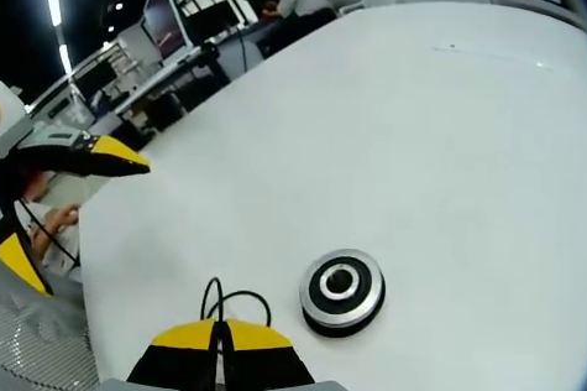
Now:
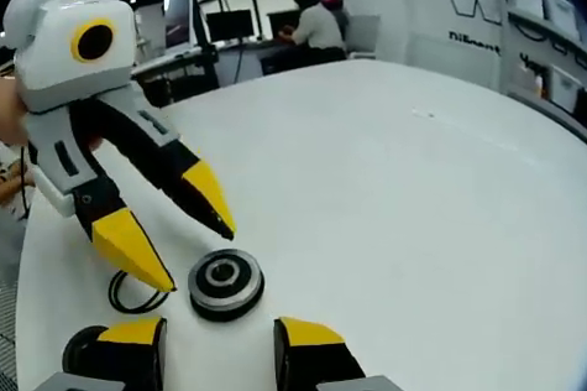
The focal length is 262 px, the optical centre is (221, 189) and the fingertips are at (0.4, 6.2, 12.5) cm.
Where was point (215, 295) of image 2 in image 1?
[335, 309]
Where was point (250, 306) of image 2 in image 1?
[373, 315]
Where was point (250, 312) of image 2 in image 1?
[374, 322]
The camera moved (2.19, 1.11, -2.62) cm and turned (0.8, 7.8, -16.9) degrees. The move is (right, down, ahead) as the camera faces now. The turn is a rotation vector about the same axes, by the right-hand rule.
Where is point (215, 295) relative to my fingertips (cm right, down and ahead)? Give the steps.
Match in image 1: (335, 309)
Lens distortion: too large to triangulate
Estimated depth ≈ 13.3 cm
Right of the camera ≈ -0.3 cm
Down from the camera ≈ 5.7 cm
From the fingertips = (right, down, depth) - fingertips = (-0.3, 5.7, 13.3) - (0.4, 6.2, 12.5) = (-0.7, -0.5, 0.8) cm
Between the fingers? maybe
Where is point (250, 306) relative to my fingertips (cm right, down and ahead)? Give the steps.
Match in image 1: (373, 315)
Lens distortion: too large to triangulate
Estimated depth ≈ 13.1 cm
Right of the camera ≈ 1.6 cm
Down from the camera ≈ 6.3 cm
From the fingertips = (right, down, depth) - fingertips = (1.6, 6.3, 13.1) - (0.4, 6.2, 12.5) = (1.2, 0.1, 0.6) cm
Between the fingers? maybe
